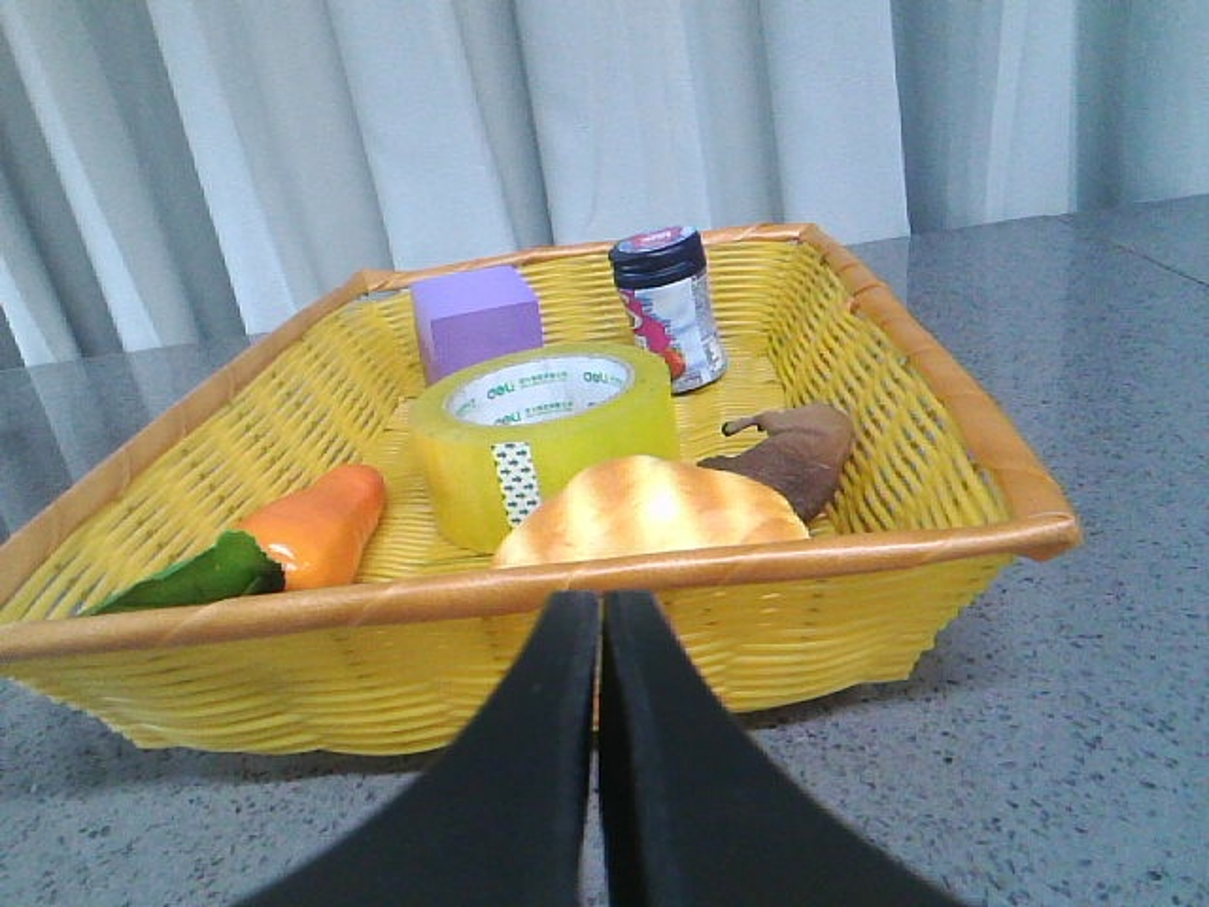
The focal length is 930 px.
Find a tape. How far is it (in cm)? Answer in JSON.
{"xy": [577, 414], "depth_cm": 35.0}
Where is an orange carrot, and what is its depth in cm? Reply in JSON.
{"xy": [312, 530], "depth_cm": 32.6}
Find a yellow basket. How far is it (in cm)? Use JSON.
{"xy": [374, 666], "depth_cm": 24.1}
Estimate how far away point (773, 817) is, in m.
0.065
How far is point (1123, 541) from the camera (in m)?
0.323
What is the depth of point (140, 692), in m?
0.250
